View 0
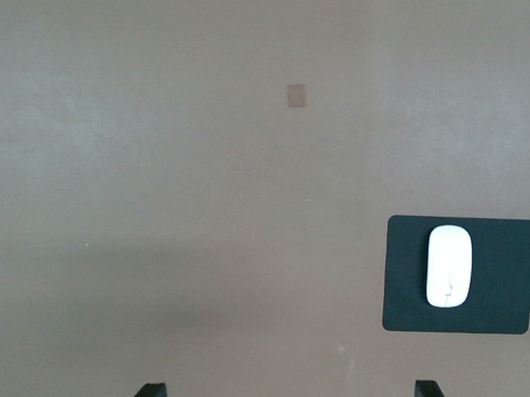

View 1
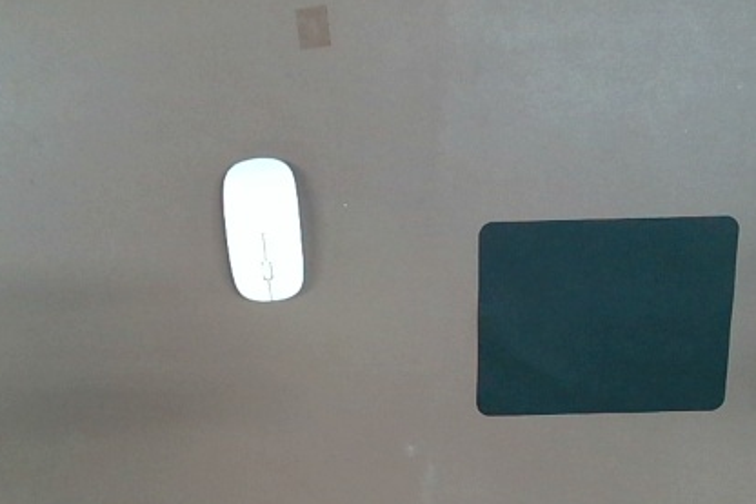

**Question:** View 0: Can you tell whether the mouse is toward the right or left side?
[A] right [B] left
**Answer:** A

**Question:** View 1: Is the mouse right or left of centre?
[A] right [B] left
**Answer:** B

